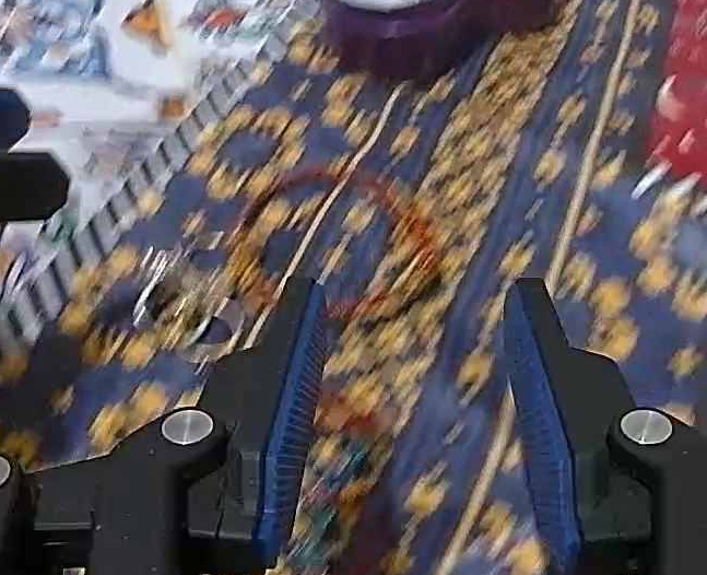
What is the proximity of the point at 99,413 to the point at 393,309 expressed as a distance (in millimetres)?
85

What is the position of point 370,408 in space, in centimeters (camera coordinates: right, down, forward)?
(0.4, 3.1, 17.1)

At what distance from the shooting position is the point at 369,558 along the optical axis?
150 mm

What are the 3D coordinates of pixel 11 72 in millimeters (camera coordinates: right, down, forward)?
(-131, -74, 224)

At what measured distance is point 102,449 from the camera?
0.545 ft

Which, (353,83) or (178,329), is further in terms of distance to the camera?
(353,83)

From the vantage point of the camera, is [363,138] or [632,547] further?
[363,138]

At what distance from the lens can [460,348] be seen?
17.5cm

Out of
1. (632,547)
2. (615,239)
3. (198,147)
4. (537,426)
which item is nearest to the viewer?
(632,547)

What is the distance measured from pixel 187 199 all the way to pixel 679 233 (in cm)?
15.4

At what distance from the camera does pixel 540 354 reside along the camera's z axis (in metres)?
0.096

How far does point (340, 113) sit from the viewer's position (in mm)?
232

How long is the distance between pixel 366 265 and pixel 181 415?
0.381 ft

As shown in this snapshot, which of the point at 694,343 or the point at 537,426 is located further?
the point at 694,343

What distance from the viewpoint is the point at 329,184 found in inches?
8.40

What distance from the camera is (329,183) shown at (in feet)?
0.702

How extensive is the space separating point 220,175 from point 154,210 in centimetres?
2.6

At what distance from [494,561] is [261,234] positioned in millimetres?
117

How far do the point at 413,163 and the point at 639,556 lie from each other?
0.163 metres

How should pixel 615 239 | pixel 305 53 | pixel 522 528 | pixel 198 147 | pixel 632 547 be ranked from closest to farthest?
pixel 632 547
pixel 522 528
pixel 615 239
pixel 198 147
pixel 305 53

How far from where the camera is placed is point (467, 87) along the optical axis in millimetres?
234

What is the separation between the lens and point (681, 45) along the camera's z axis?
233 millimetres

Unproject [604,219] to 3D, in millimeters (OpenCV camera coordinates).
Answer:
(72, -18, 185)
